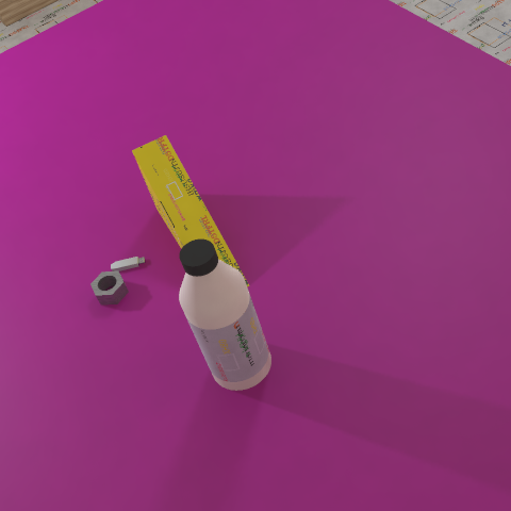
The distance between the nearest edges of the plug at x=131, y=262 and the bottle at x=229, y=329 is 15.5 cm.
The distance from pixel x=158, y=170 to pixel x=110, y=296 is 14.4 cm.
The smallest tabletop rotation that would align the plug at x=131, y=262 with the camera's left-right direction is 8 degrees.
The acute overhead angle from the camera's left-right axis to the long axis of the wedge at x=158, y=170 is 64 degrees.
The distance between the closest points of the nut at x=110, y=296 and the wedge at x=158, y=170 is 7.1 cm.
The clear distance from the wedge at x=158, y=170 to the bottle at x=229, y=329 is 5.5 cm.
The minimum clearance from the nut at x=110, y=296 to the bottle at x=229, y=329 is 13.7 cm.
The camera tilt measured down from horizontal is 47 degrees.
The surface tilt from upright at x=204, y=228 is 61 degrees.
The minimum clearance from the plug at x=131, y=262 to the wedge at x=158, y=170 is 3.9 cm.
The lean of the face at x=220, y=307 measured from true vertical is 26 degrees.
